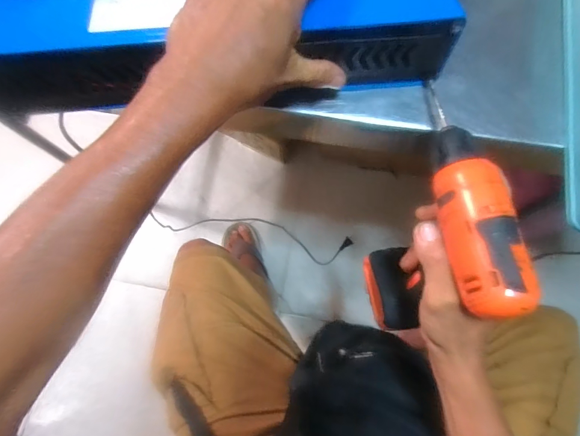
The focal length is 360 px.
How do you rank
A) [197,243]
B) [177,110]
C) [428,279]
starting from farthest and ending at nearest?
[197,243], [428,279], [177,110]

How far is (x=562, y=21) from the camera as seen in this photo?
1.139ft

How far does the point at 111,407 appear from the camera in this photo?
41.02 inches

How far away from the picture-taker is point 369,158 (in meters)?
1.005

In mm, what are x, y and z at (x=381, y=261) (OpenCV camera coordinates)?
(98, 47, 390)

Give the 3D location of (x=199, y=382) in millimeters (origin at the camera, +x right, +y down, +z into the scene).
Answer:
(-116, 209, 463)

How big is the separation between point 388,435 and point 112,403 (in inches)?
38.95

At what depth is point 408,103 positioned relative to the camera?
1.115 ft

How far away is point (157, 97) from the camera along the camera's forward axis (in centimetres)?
22.9

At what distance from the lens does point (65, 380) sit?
97.4 cm

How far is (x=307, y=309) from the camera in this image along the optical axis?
1005 millimetres

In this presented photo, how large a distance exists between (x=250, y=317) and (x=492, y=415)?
0.314 metres

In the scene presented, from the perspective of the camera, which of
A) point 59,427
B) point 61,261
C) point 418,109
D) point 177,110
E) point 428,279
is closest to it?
point 61,261

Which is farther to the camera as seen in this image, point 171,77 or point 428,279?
point 428,279

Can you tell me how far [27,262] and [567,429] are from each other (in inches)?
23.27

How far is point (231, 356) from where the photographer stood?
473 mm

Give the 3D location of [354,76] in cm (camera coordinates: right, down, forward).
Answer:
(5.6, -12.4, 31.7)

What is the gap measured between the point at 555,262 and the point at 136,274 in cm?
119.7

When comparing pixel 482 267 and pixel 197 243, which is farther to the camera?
pixel 197 243

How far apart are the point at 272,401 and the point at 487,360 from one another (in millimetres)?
312

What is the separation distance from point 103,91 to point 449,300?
0.334 metres

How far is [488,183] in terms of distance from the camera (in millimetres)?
256

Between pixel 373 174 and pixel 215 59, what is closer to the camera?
pixel 215 59
